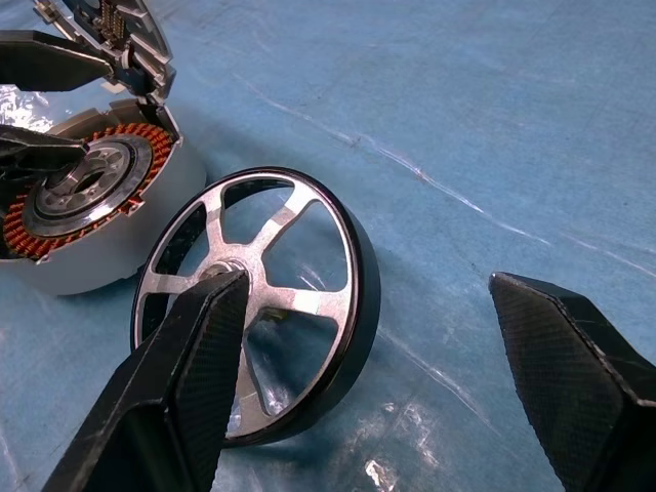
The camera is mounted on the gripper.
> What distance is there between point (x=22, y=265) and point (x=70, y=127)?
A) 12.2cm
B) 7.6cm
B)
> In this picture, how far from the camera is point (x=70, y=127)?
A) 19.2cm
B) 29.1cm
A)
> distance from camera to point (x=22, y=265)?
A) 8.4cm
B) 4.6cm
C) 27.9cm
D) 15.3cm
D)
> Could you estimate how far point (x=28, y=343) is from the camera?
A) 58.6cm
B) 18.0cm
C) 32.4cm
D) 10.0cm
B)
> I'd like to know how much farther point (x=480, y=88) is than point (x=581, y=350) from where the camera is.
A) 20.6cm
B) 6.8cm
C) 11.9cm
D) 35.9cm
C)
